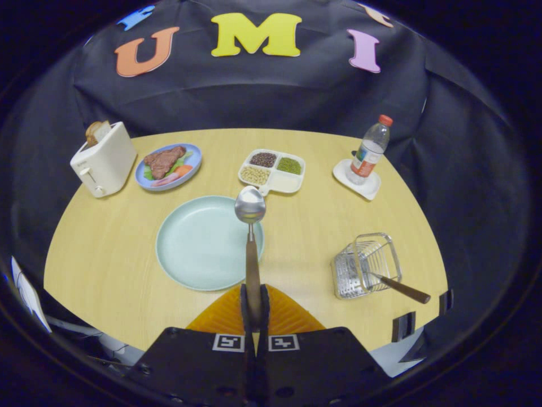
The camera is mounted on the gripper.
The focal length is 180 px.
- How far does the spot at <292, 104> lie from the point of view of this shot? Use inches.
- Looks like 27.0 in.
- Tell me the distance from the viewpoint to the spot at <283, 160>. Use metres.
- 0.510 m from the camera.
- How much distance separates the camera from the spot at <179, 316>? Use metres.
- 0.228 m.
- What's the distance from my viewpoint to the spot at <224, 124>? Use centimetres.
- I'd estimate 73.4 cm.
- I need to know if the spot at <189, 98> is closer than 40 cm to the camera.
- no
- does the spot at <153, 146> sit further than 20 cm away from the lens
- yes
